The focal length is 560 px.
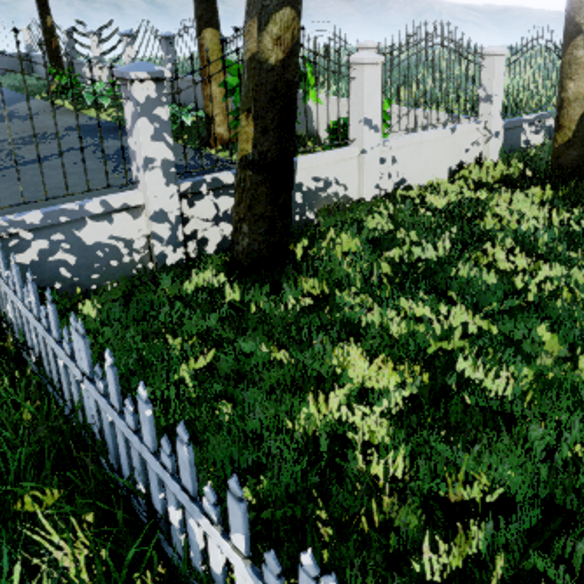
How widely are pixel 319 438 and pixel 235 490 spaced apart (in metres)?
1.74

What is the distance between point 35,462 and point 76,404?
412 millimetres

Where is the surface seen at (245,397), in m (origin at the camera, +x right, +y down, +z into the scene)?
(-0.30, 0.73, 4.35)

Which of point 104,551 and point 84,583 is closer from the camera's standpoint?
point 84,583

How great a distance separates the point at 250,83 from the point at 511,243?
3.73 meters

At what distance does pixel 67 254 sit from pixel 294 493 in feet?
12.9

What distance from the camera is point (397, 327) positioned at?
200 inches

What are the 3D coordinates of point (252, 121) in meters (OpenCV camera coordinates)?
(-0.39, -1.75, 5.63)

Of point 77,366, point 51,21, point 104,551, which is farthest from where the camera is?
point 51,21

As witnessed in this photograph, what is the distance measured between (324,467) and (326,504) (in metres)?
0.30

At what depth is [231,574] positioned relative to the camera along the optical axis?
11.1 feet

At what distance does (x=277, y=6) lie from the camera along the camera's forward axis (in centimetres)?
516

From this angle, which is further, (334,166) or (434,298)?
(334,166)

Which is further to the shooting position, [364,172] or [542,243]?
[364,172]

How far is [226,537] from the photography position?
2788 mm

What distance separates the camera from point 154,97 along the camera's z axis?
601 cm

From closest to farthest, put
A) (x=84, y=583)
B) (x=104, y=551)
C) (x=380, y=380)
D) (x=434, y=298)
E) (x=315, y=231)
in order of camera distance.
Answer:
(x=84, y=583) < (x=104, y=551) < (x=380, y=380) < (x=434, y=298) < (x=315, y=231)

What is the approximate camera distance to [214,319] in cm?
558

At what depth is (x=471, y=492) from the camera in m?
3.72

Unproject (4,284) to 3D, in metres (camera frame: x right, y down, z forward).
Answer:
(-2.45, -0.13, 5.41)

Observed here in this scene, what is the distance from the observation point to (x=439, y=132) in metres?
9.17

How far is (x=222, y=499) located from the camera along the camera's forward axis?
3760 mm

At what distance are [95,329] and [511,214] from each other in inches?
211
